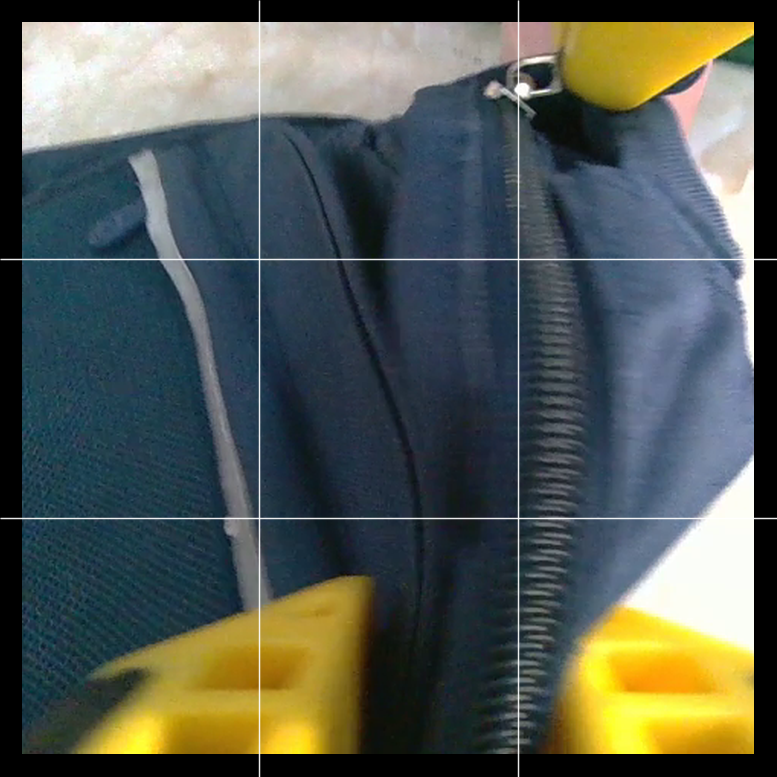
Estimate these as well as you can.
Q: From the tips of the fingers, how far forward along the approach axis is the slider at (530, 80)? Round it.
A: about 6 cm
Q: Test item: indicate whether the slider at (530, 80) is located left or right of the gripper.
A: right
